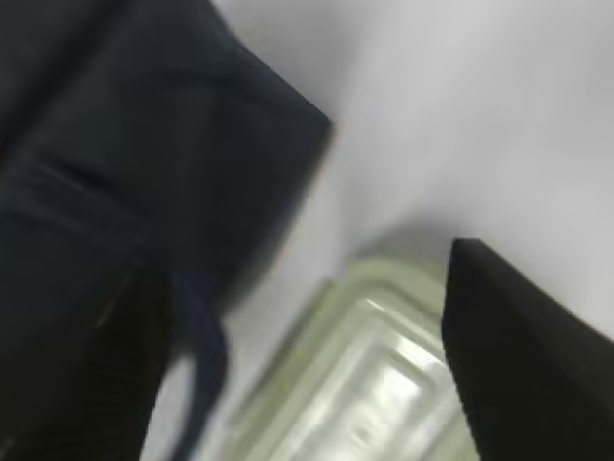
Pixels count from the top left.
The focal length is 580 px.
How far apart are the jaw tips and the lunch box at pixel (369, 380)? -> 6.2 in
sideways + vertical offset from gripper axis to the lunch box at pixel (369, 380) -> 1.2 in to the right, 4.9 in down
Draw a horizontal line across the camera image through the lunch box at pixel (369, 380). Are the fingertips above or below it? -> above
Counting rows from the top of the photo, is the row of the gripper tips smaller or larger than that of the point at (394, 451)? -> smaller
